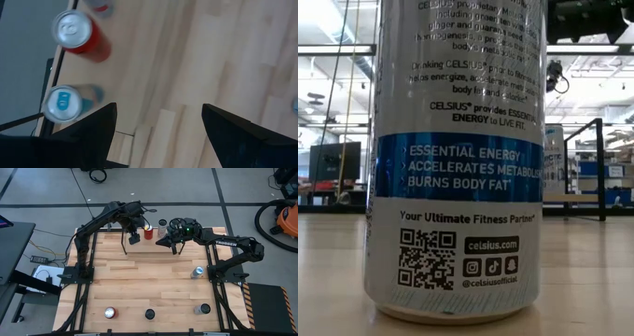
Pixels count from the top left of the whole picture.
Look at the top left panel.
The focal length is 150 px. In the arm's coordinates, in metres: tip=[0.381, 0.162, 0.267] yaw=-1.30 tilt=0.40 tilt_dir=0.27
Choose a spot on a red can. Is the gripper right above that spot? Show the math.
Red can: pixel (77, 33)
Going straight down, the gripper lands at: (154, 99)
Gap right in the image ≈ -0.113 m
Gap up in the image ≈ 0.101 m
Image right, in the arm's axes = (cos(yaw), sin(yaw)) = (cos(-1.30), sin(-1.30)) = (0.267, -0.964)
Image up, in the arm's axes = (-sin(yaw), cos(yaw)) = (0.964, 0.267)
Move = gap right * image right + gap up * image up = -0.113 * (0.267, -0.964) + 0.101 * (0.964, 0.267) = (0.067, 0.136) m
Target = tip + move = (0.381, 0.162) + (0.067, 0.136) = (0.448, 0.298) m
Length of the move = sqrt(0.067^2 + 0.136^2) = 0.152 m
Lined up (within 0.02 m)? 0.152 >= 0.02, so no
